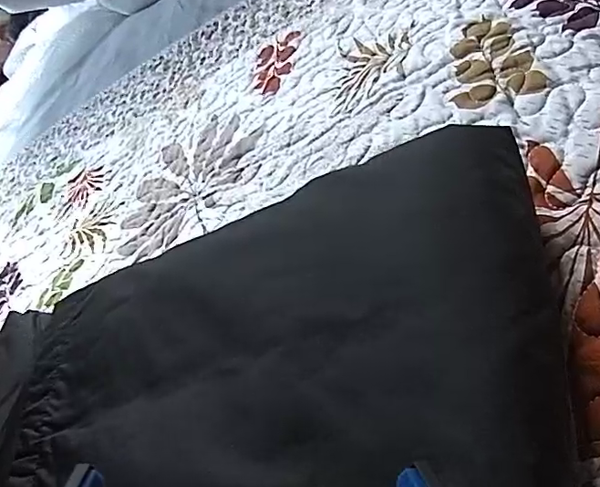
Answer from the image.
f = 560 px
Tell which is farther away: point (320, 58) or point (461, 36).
It's point (320, 58).
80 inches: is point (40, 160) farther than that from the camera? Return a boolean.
false
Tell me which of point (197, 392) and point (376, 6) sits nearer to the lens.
That would be point (197, 392).
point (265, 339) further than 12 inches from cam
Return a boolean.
false
